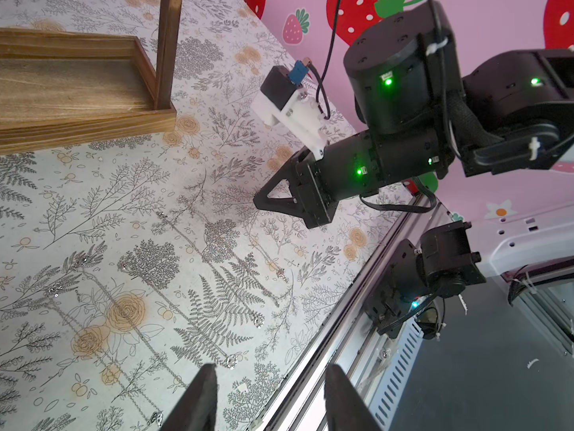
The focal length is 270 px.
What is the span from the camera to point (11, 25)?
14.64 inches

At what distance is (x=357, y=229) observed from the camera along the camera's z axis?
0.499 meters

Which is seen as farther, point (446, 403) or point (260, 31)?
point (260, 31)

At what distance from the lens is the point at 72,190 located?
31.0cm

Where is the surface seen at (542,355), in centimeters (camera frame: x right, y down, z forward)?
(54.0, 27.6, 57.4)

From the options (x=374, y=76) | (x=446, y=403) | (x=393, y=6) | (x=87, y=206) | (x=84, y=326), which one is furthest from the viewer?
(x=393, y=6)

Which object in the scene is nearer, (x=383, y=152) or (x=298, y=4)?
(x=383, y=152)

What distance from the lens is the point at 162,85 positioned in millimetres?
355

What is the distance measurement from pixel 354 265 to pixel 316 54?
1.757ft

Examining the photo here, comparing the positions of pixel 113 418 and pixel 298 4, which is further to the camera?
pixel 298 4

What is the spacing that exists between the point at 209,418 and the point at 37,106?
1.440 ft

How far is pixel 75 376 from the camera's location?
0.243 metres

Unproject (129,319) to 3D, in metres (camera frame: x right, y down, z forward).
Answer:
(-0.171, 0.106, 0.281)

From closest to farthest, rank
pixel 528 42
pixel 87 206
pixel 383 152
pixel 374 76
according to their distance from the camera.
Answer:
pixel 374 76 → pixel 383 152 → pixel 87 206 → pixel 528 42

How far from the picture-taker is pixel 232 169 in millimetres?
429

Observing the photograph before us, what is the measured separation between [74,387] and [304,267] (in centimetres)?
29.4

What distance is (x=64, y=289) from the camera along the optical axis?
267 mm

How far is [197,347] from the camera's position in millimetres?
299

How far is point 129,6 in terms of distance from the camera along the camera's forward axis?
490 mm

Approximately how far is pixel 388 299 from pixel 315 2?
2.131ft

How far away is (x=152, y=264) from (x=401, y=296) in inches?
15.18

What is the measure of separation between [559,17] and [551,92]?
1.410 feet

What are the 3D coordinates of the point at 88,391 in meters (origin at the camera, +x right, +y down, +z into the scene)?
(-0.189, 0.157, 0.243)
